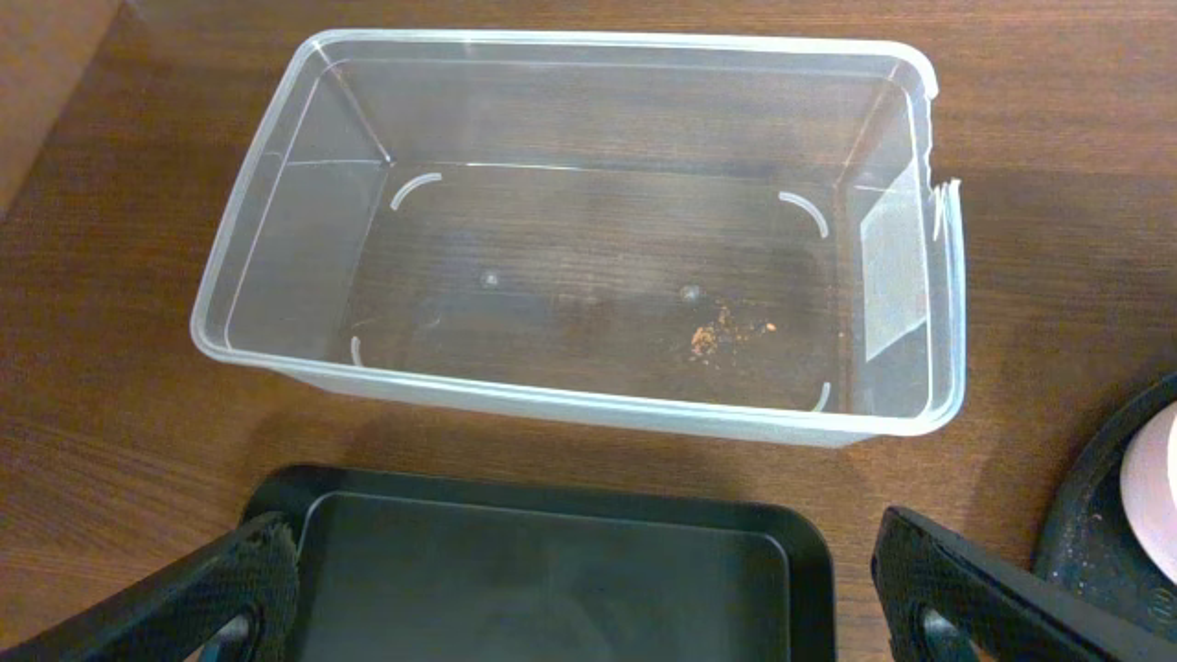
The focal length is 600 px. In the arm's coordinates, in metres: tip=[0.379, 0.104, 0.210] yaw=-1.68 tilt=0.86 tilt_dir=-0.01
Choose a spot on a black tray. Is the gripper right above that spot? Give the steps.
Black tray: pixel (460, 570)
Going straight down, the gripper lands at: (636, 572)
Error right in the picture ≈ -0.089 m
Error up in the picture ≈ 0.000 m
Picture right, in the arm's axes = (cos(yaw), sin(yaw)) = (cos(-1.68), sin(-1.68)) = (-0.109, -0.994)
Picture up, in the arm's axes = (-sin(yaw), cos(yaw)) = (0.994, -0.109)
Move = error right × picture right + error up × picture up = -0.089 × (-0.109, -0.994) + 0.000 × (0.994, -0.109) = (0.010, 0.088) m
Target = tip + move = (0.379, 0.104) + (0.010, 0.088) = (0.389, 0.192) m
Length of the move = √(0.010² + 0.088²) = 0.089 m
Lined up (within 0.02 m)? 0.089 ≥ 0.02, so no
